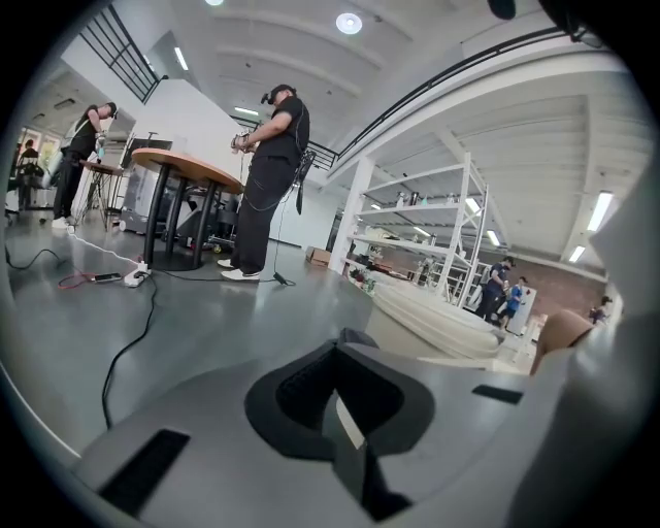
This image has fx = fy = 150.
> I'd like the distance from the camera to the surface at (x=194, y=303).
24.8 in from the camera.
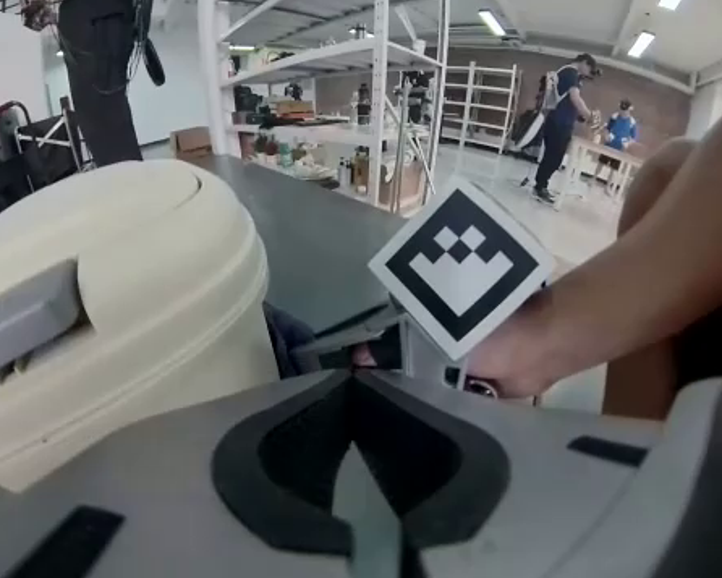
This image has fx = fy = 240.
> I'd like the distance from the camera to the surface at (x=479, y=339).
4.5 in from the camera.
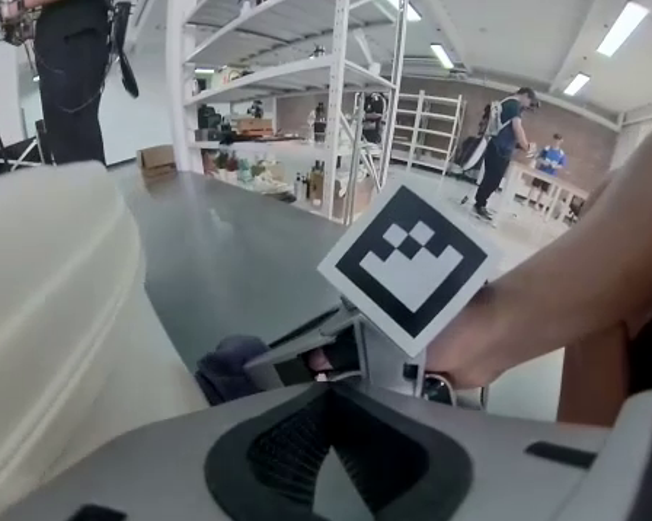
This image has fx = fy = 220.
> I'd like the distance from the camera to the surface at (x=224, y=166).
86.3 in from the camera.
